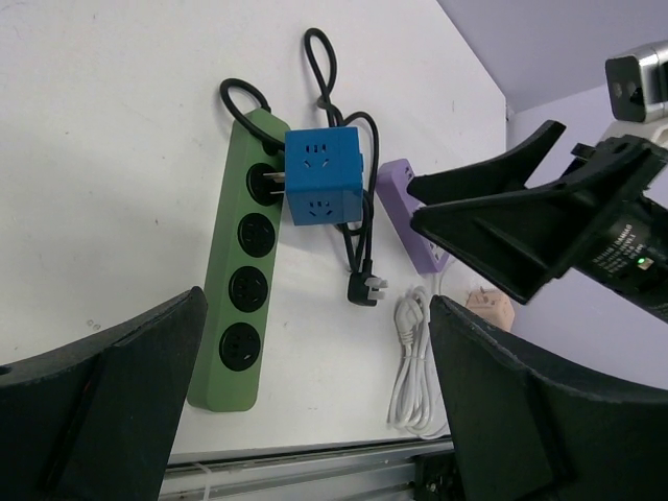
**Question:** Suppose a person claims the green power strip is farther from the lens than the black plug seen at 365,286. Is that person wrong or right?
**Answer:** wrong

**Question:** If a scanner swept across the photo starting from its right edge, which would it reach first, the green power strip or the black plug seen at 365,286?
**Answer:** the black plug

**Question:** If something is placed just right of the black plug seen at 365,286 in the picture, is it on the side of the black plug seen at 365,286 that faces the green power strip?
**Answer:** no

**Question:** If a depth cutoff kept only the closer of the black plug seen at 365,286 and the green power strip, would the black plug seen at 365,286 be cut out?
**Answer:** yes

